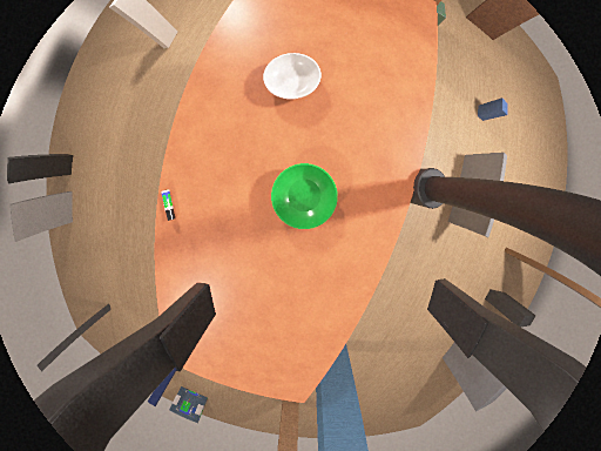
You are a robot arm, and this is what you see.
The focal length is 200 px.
Farther one, the battery @ [168, 204] or point [290, 325]?
=> point [290, 325]
Is point [324, 12] at a shallower depth than point [113, 180]?
=> Yes
The bowl @ [304, 196] vs point [414, 331]: is the first one nearer the camera?
=> Yes
